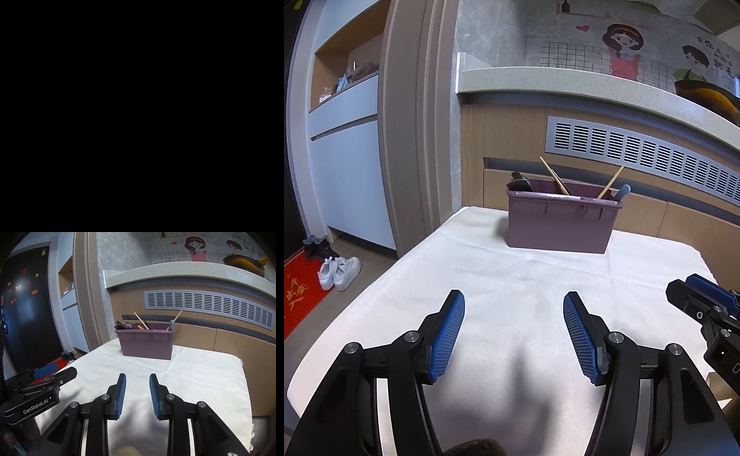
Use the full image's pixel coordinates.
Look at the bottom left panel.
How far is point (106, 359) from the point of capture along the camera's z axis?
38.8 centimetres

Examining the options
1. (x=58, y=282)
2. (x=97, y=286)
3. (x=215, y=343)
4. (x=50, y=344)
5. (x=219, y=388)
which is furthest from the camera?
(x=50, y=344)

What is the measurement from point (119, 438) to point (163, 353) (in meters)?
0.273

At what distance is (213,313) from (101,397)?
400mm

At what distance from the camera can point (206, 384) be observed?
22.4 centimetres

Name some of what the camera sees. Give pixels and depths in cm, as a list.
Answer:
- grey vent grille (207, 304): 29.1 cm
- blue-grey handle (171, 324): 27.2 cm
- purple utensil bin (146, 344): 34.1 cm
- white-clothed table (198, 370): 27.6 cm

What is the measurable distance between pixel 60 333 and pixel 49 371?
5.481 feet

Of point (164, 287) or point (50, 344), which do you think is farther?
point (50, 344)

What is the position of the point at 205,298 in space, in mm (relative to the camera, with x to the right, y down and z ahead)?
(235, -176, 284)

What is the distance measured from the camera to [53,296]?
109.4 cm

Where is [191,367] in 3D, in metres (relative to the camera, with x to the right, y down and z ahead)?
(0.164, 0.057, 0.294)

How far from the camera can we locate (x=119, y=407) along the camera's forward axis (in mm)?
77

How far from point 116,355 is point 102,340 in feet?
0.517

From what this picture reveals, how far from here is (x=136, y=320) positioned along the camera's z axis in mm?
496

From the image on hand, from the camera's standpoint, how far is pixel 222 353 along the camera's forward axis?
0.322 meters

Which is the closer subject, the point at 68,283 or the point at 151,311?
the point at 151,311

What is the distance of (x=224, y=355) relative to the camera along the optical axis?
1.013ft

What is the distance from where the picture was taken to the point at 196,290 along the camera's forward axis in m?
0.290
